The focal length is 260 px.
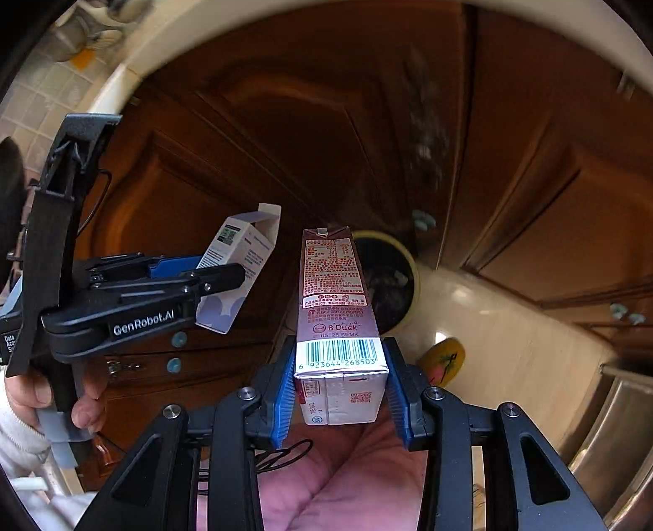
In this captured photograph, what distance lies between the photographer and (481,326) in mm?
648

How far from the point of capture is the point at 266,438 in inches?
2.64

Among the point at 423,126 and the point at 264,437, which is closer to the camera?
the point at 264,437

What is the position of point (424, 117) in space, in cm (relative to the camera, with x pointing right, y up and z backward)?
(8.4, 13.2, -19.5)

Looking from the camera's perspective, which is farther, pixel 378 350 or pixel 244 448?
pixel 378 350

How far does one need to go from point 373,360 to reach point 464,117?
0.198 meters

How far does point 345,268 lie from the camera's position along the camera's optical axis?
16.5 cm

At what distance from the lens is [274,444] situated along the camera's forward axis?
0.222 ft

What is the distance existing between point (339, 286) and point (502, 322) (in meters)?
0.702

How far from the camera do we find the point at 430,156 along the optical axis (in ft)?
0.820

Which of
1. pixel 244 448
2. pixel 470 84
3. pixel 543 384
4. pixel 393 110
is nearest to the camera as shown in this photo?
pixel 244 448

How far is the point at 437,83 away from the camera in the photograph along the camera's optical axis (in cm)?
14.7

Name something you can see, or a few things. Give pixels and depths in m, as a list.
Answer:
- pink strawberry drink carton (335, 309): 0.132 m

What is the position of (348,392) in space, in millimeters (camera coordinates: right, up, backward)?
(9, -54, -103)

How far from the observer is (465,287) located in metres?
0.682

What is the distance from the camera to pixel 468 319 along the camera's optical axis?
2.190 feet

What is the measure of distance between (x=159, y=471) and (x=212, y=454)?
0.018 m

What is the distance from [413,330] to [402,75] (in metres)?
0.685
